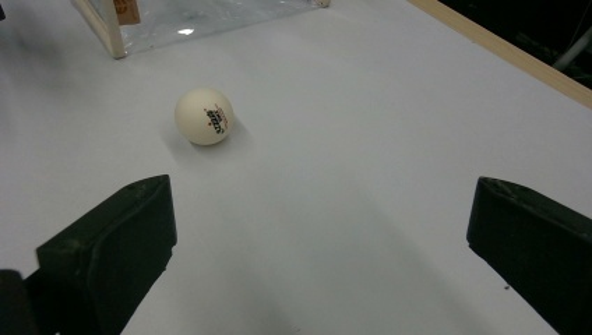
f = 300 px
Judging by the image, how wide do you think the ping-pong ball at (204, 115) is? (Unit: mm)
38 mm

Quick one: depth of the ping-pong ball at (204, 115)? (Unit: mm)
194 mm

